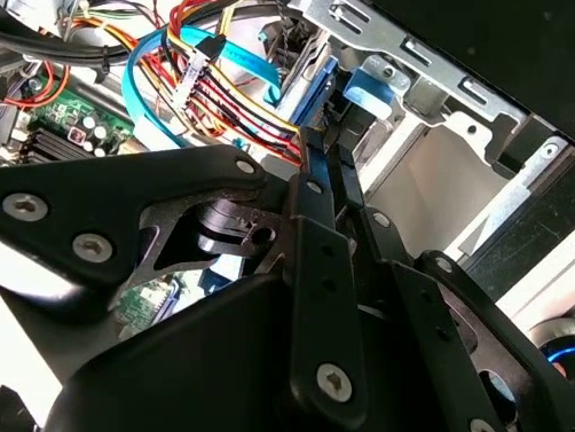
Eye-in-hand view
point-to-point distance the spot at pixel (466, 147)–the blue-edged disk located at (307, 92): 11.0 centimetres.
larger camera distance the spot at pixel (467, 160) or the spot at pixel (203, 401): The spot at pixel (467, 160).
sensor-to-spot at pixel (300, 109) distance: 16.6 centimetres.
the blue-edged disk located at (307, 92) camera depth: 16.3 centimetres.
